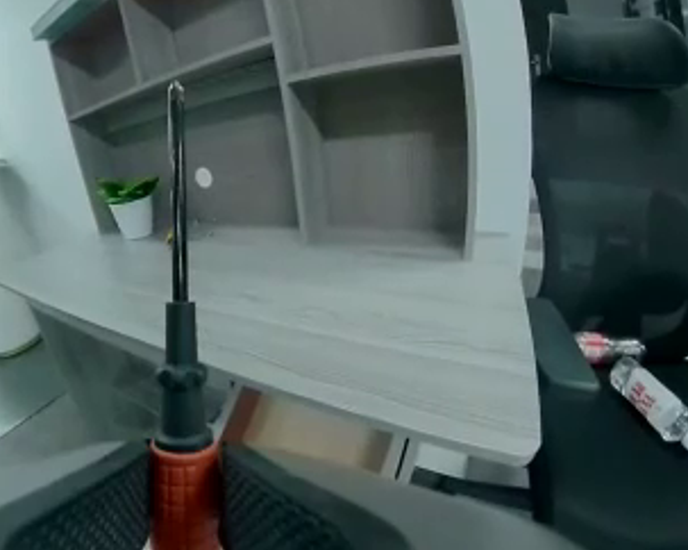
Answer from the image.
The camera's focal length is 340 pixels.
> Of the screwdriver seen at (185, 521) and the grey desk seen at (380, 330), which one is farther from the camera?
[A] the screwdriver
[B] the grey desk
B
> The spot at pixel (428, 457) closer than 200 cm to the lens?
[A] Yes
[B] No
A
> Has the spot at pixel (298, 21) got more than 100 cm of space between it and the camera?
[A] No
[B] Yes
A
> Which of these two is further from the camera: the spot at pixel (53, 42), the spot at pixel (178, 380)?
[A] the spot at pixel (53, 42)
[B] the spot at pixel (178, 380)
A
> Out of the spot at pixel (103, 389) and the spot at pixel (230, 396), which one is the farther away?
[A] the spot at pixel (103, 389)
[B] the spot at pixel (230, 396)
A
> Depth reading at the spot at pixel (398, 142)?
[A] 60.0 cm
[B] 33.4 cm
A
